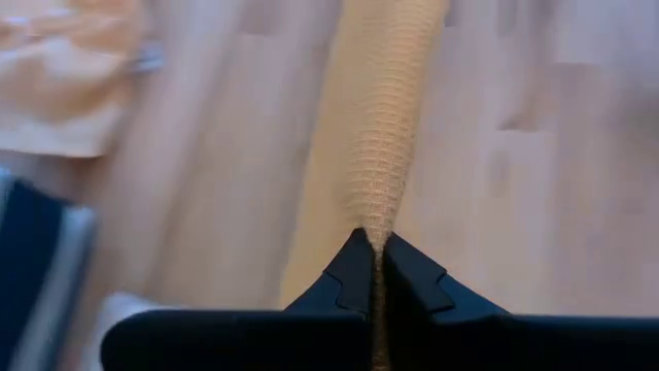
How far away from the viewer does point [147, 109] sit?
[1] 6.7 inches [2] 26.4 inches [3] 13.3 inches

[3]

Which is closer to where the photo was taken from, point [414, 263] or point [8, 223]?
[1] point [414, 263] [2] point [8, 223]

[1]

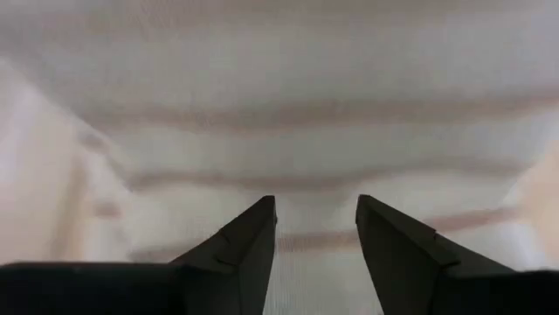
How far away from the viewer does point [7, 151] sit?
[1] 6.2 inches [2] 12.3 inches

[1]

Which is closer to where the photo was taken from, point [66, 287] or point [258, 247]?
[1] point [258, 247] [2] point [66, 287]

[2]

